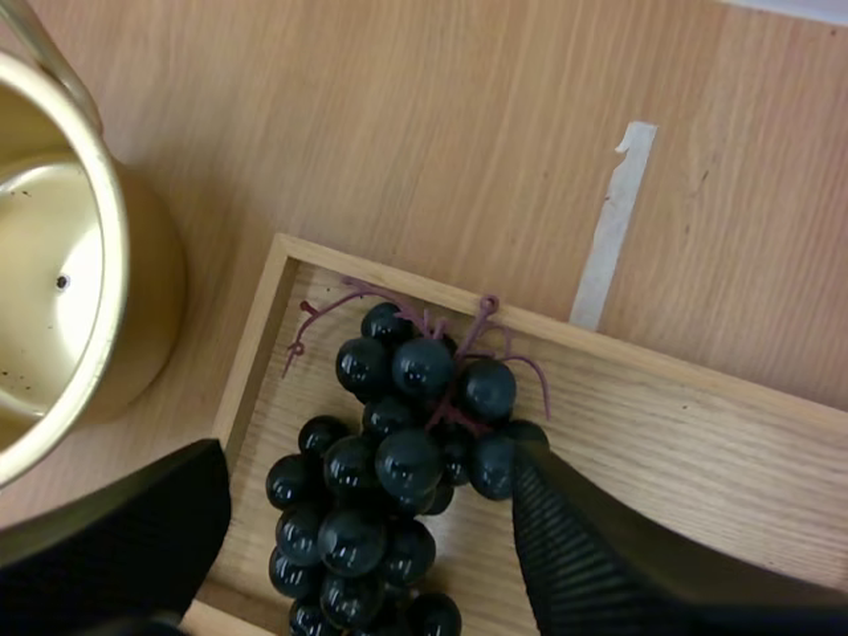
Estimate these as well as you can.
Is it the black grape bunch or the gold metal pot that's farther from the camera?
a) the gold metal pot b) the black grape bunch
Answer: a) the gold metal pot
